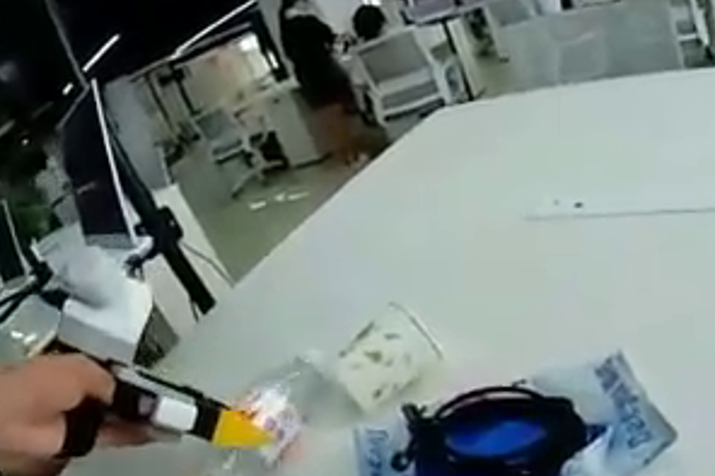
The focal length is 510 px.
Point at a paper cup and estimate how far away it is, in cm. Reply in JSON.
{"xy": [392, 353], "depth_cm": 41.1}
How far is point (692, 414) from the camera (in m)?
0.309
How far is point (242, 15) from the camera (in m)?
4.979
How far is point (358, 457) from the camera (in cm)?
35.4
